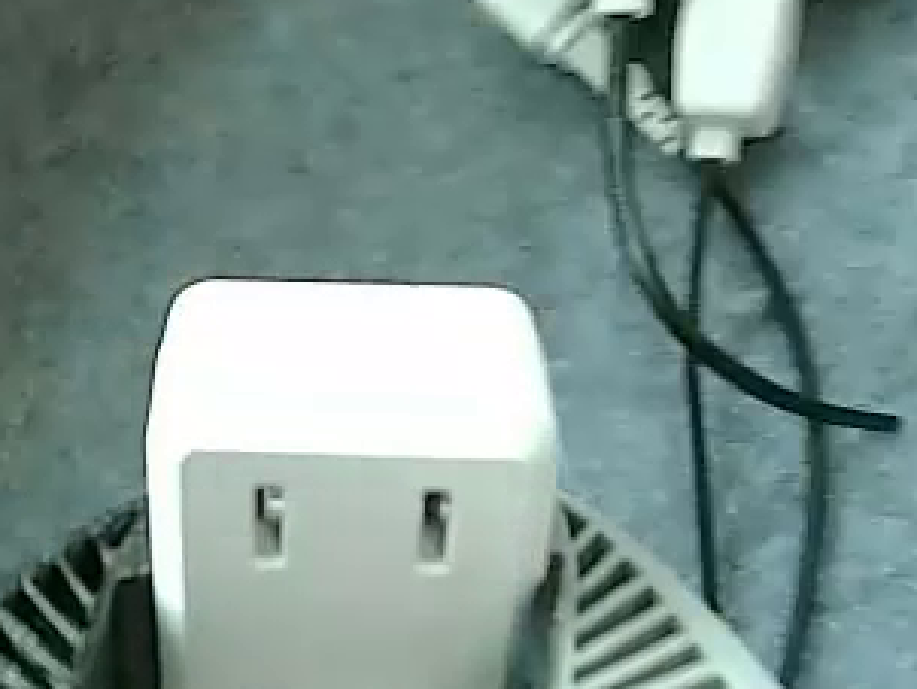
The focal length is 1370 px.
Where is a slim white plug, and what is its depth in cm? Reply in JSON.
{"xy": [347, 447], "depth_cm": 10.7}
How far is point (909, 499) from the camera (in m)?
0.286
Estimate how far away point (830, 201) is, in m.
0.298
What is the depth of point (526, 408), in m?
0.108
